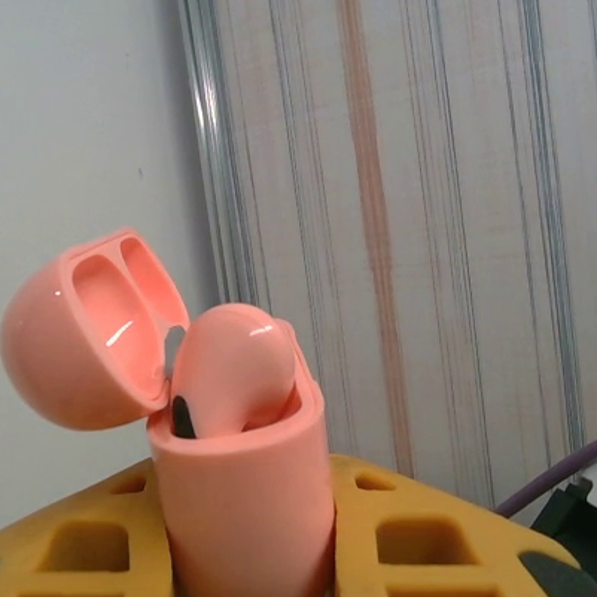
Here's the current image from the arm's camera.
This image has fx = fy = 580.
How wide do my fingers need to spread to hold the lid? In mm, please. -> 22 millimetres
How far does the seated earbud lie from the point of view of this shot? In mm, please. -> 67 millimetres
